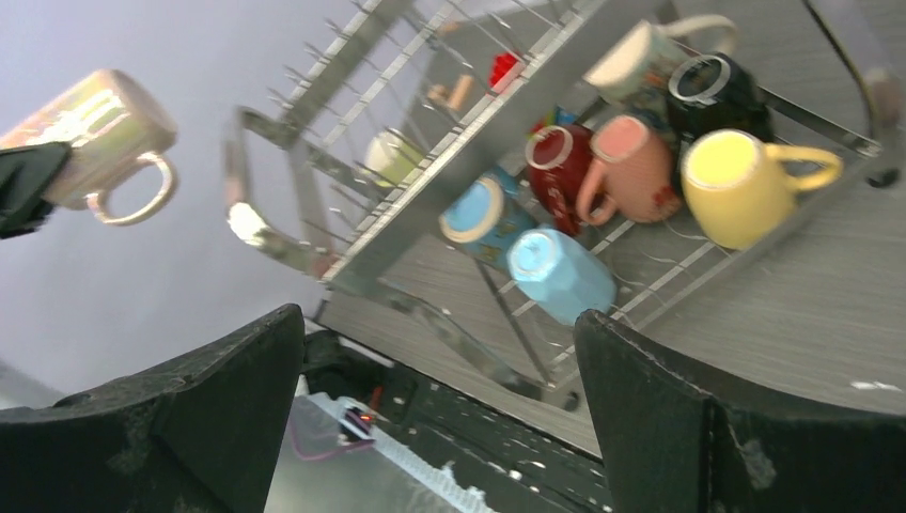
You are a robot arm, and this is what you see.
**Question:** Which side edge, right or left, would the yellow mug at <740, 189> leave the frame through if it took the longest horizontal path out?
a: left
b: right
**Answer:** a: left

**Question:** Scrolling through this picture from its lower end, which of the dark red mug at <558, 149> or the light blue mug at <558, 273> do you come across first?
a: the dark red mug
b: the light blue mug
**Answer:** b: the light blue mug

**Question:** To wedge a folded napkin into the gap between the yellow mug at <740, 189> and the dark red mug at <558, 149>, which side of the yellow mug at <740, 189> should it go against, from the camera's view: left or right?
a: right
b: left
**Answer:** b: left

